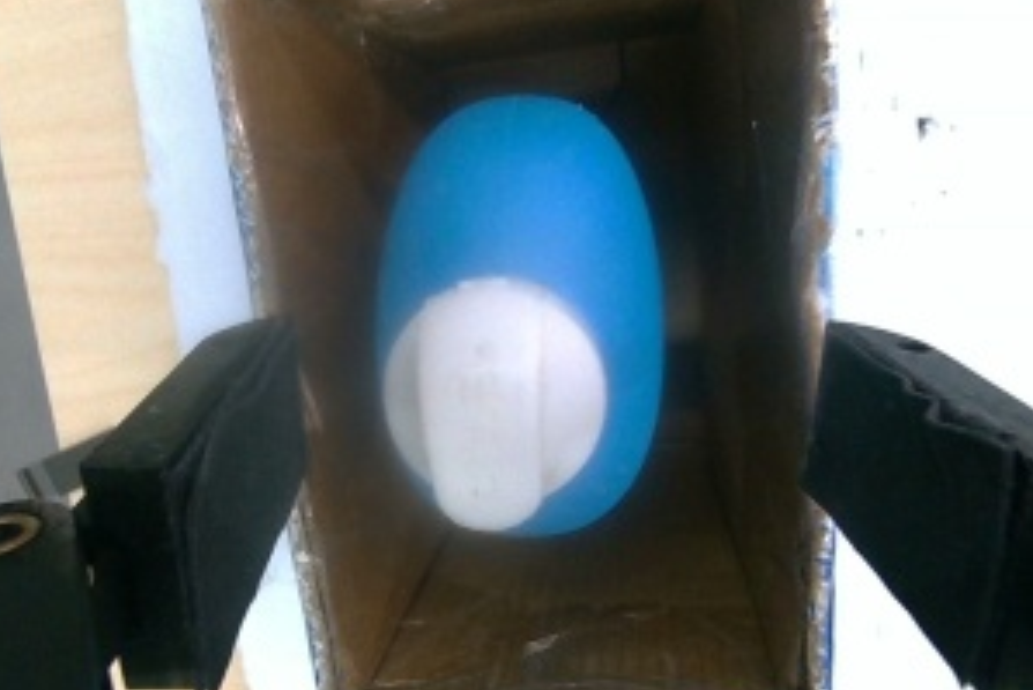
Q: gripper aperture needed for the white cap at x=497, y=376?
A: 30 mm.
